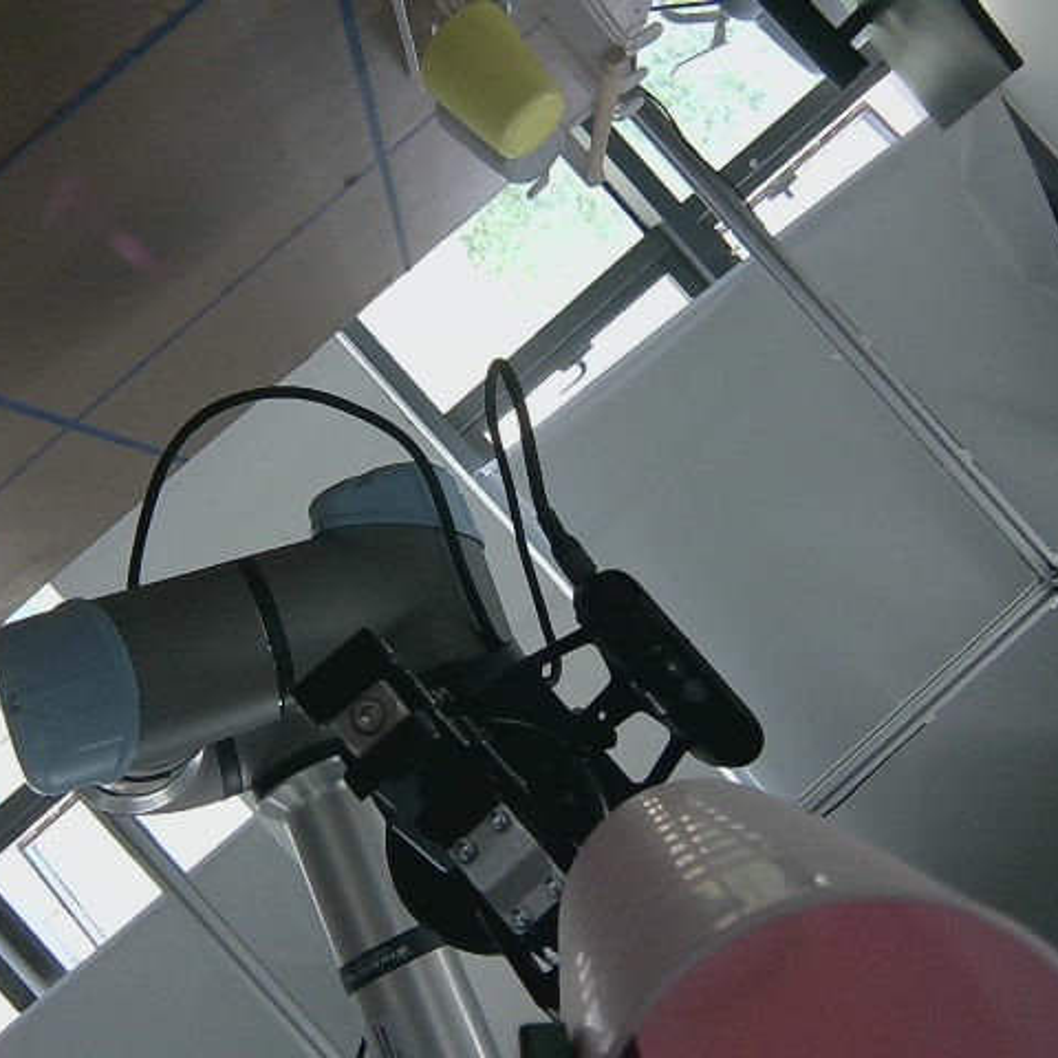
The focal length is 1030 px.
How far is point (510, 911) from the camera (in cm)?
28.1
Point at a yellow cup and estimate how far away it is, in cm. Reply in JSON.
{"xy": [481, 67], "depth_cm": 68.7}
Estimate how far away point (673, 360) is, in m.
2.683
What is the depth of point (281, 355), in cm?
129.8
